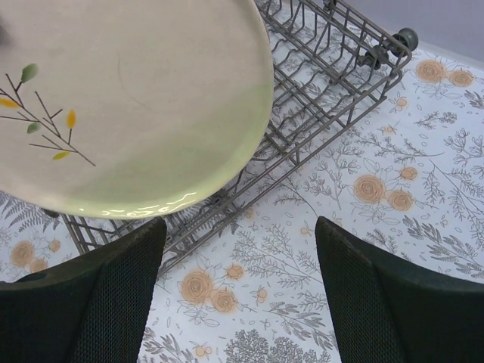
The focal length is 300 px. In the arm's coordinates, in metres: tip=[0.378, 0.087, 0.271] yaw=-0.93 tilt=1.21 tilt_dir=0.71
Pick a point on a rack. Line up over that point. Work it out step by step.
Rack: pixel (338, 64)
Spot straight below the gripper: (275, 263)
Gap right in the image ≈ 0.105 m
Gap up in the image ≈ 0.292 m
Image right, in the arm's axes = (cos(yaw), sin(yaw)) = (cos(-0.93), sin(-0.93)) = (0.598, -0.802)
Image up, in the arm's axes = (-sin(yaw), cos(yaw)) = (0.802, 0.598)
Move = gap right · image right + gap up · image up = 0.105 · (0.598, -0.802) + 0.292 · (0.802, 0.598) = (0.297, 0.090) m
Target = tip + move = (0.378, 0.087) + (0.297, 0.090) = (0.675, 0.177) m
Length of the move = √(0.297² + 0.090²) = 0.310 m
Lined up before the move (within 0.02 m)? 0.310 ≥ 0.02, so no
